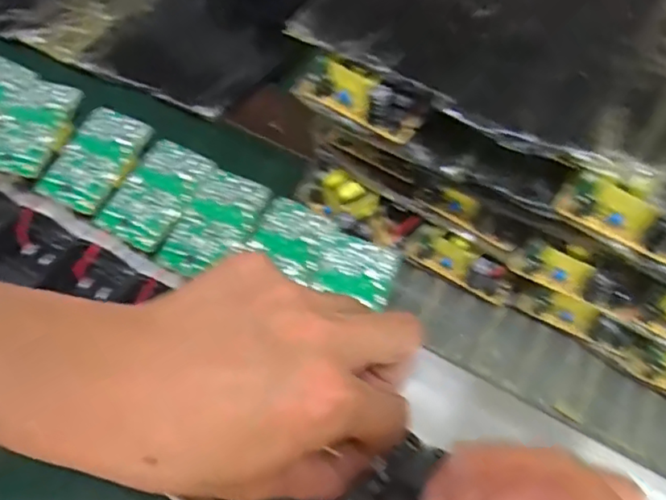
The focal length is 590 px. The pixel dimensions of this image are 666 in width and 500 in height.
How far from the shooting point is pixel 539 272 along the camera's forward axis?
326 millimetres

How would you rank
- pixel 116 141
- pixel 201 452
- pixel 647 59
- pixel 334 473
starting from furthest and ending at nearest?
pixel 116 141
pixel 647 59
pixel 334 473
pixel 201 452

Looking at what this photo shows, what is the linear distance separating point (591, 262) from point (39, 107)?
325 millimetres

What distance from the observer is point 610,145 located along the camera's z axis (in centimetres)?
26.2

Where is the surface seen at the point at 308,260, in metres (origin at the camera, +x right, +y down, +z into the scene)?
(-0.013, 0.006, 0.302)

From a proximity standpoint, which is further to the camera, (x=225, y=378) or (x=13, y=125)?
(x=13, y=125)

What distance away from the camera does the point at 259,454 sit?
0.20 metres

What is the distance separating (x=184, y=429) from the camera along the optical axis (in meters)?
0.20

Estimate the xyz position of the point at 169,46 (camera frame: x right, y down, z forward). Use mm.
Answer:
(-130, -162, 470)

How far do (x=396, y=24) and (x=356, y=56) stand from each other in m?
0.03

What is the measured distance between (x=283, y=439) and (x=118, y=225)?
17.0cm

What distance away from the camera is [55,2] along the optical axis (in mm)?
493

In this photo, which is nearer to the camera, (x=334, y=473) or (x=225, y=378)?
(x=225, y=378)

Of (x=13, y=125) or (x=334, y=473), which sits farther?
(x=13, y=125)

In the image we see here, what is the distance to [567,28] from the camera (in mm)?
299

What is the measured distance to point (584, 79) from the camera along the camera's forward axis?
11.01 inches

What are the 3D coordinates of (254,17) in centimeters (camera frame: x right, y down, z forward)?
(-6.2, -18.4, 46.6)

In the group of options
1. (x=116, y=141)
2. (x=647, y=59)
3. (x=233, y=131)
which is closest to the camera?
(x=647, y=59)

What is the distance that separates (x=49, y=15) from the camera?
486 millimetres

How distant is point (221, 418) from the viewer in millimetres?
197

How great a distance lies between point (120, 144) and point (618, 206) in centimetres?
26.2

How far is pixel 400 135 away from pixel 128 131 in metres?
0.16

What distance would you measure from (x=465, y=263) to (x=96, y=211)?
8.35 inches
